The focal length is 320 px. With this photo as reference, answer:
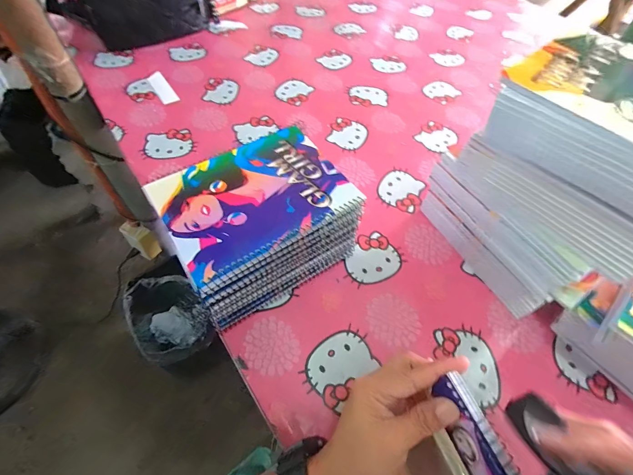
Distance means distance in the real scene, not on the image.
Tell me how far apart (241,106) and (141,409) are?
1.094 meters

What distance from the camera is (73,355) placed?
1226mm

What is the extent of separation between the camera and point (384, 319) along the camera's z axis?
1.301 feet

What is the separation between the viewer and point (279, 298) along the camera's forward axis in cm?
40.2

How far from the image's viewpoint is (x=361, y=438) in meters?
0.229

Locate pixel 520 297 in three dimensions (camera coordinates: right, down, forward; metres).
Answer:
(0.250, 0.073, 0.391)

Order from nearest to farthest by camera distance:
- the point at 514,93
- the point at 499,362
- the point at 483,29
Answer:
the point at 514,93 → the point at 499,362 → the point at 483,29

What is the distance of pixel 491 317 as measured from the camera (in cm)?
40.3

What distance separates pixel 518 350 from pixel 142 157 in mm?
616

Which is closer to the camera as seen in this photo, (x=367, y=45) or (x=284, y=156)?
(x=284, y=156)

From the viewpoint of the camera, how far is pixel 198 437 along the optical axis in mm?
1089

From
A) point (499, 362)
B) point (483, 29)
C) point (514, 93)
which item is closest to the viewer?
point (514, 93)

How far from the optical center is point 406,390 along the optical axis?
0.232 m

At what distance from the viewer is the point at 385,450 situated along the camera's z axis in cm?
22.5

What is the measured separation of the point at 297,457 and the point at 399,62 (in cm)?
77.9

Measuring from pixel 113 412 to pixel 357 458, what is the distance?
1.219 m

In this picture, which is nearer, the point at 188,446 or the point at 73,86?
the point at 73,86

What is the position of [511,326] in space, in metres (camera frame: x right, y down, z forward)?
(0.243, 0.111, 0.398)

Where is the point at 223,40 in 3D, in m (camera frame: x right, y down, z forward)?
(-0.222, -0.468, 0.757)

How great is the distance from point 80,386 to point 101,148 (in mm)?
848

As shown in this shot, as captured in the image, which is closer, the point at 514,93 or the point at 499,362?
the point at 514,93

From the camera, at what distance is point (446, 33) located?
0.828 m

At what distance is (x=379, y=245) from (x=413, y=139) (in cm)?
24.8
